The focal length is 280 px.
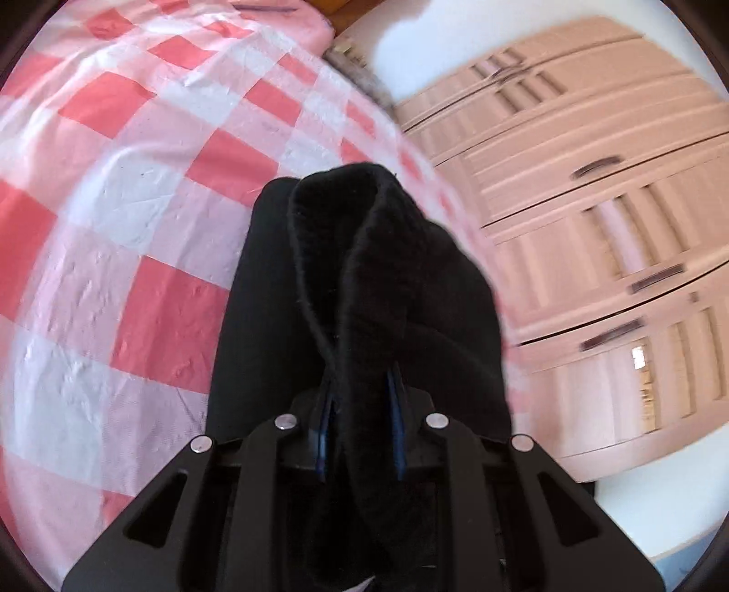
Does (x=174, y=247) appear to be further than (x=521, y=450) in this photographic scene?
Yes

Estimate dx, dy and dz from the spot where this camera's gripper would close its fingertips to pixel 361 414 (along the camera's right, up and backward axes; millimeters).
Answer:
(0, -5, 35)

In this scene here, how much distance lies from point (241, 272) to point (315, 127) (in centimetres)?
19.2

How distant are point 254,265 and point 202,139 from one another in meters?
0.102

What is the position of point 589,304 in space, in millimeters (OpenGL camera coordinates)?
(586, -10, -561)

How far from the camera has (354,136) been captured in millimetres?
300

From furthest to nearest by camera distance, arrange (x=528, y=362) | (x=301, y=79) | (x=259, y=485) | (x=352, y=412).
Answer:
(x=528, y=362) → (x=301, y=79) → (x=352, y=412) → (x=259, y=485)

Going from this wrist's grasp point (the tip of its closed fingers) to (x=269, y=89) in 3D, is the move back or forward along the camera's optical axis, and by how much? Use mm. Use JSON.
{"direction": "forward", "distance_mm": 77}

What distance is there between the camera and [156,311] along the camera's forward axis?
109 mm

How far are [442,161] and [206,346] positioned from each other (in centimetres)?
120.2

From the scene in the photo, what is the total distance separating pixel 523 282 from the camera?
71.5 cm

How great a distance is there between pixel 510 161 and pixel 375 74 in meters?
1.078

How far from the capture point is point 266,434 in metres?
0.071

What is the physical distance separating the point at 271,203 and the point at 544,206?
861mm

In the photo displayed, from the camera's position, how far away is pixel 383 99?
1.233m

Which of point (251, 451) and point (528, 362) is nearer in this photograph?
point (251, 451)

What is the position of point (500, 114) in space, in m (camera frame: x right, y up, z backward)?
(0.586, 0.804, -0.915)

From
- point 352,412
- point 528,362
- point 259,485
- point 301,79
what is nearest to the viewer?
point 259,485

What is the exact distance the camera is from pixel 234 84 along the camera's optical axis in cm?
17.5

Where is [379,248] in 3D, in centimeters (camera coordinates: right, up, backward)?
(0.7, 2.1, -11.3)

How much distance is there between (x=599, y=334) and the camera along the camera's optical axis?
522 mm

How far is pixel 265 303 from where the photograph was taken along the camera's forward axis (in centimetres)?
13.6

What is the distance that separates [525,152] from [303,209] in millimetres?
1030

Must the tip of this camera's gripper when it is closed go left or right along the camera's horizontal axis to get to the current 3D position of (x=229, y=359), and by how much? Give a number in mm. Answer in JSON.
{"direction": "left", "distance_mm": 64}

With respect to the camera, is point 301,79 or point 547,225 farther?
point 547,225

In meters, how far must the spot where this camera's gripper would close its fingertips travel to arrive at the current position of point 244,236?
0.111

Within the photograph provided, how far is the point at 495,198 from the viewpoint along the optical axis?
847mm
